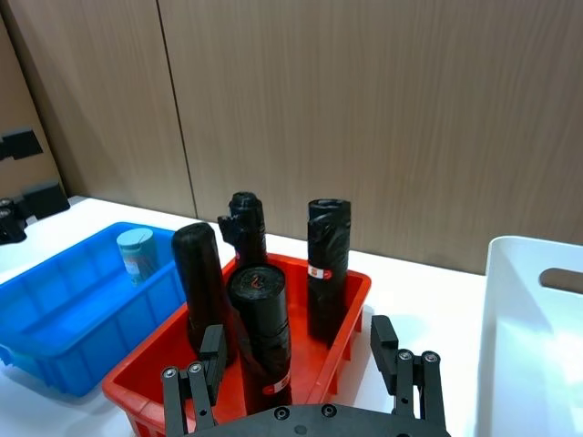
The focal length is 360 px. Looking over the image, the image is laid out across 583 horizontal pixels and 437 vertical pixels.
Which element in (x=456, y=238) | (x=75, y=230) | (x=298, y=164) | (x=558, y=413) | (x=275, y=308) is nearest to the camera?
(x=275, y=308)

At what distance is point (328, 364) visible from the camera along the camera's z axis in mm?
311

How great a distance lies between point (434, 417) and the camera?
11.8cm

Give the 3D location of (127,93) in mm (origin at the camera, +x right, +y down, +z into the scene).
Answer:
(-306, -236, 669)

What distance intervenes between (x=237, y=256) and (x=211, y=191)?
0.284 metres

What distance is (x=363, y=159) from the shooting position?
529mm

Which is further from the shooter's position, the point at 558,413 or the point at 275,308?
the point at 558,413

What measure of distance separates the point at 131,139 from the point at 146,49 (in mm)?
184

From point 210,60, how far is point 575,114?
1.620 feet

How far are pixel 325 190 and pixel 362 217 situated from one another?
0.072 metres

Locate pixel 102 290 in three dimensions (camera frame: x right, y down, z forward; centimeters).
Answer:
(-28.1, 10.8, 53.6)

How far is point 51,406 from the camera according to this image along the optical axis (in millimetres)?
365

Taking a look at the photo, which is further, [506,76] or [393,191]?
[393,191]

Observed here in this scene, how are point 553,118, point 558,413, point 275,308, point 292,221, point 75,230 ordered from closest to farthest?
point 275,308 < point 558,413 < point 553,118 < point 292,221 < point 75,230

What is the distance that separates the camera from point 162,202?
2.496ft

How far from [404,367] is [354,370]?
0.907ft

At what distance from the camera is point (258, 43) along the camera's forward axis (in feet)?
1.711

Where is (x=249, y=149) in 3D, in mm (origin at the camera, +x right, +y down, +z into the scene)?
(-69, -118, 609)

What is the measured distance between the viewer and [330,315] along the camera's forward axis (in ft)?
1.318

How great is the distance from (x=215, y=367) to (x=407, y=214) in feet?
1.477

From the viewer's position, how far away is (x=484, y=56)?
1.337ft

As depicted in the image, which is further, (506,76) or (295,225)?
(295,225)

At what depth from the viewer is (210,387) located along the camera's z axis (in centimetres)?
13.6
